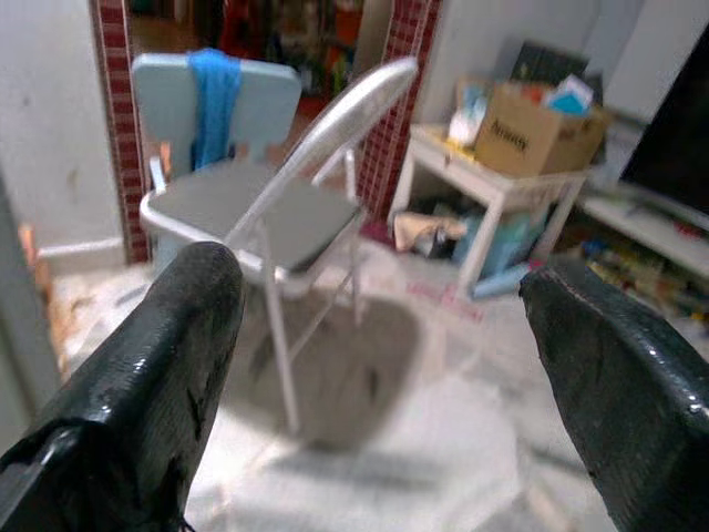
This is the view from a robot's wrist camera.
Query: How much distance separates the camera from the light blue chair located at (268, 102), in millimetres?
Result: Its depth is about 1042mm.
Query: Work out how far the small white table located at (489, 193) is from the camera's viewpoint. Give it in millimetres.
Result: Estimated at 1345mm.
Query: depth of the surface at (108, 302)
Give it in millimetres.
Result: That's 1175mm.
